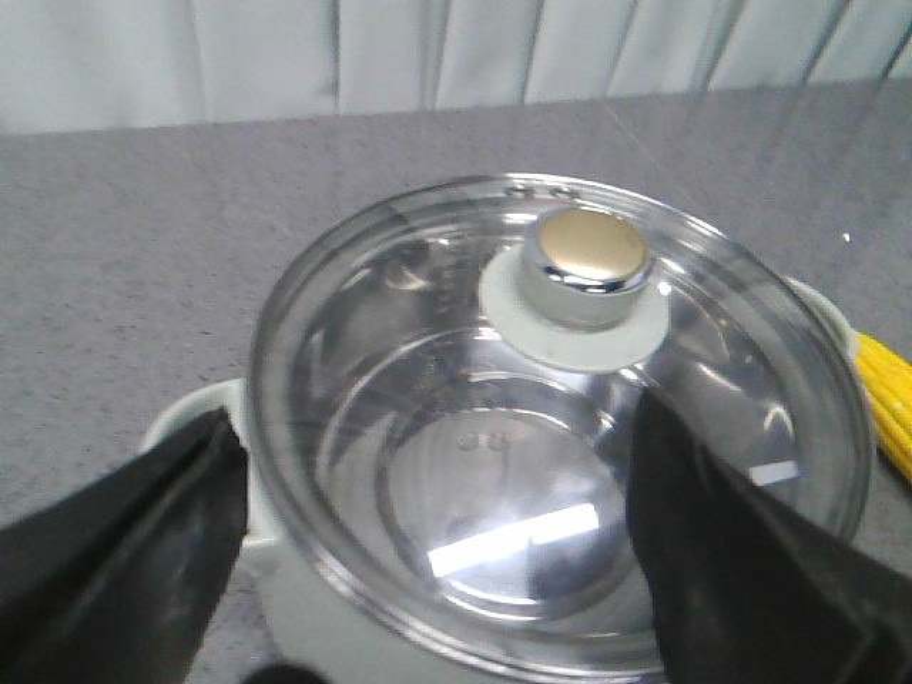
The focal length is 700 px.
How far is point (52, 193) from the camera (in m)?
0.538
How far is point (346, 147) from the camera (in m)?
0.626
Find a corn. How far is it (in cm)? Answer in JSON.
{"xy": [885, 371], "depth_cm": 42.9}
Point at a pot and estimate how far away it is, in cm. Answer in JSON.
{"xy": [517, 314], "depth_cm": 24.7}
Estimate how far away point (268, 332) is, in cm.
27.7
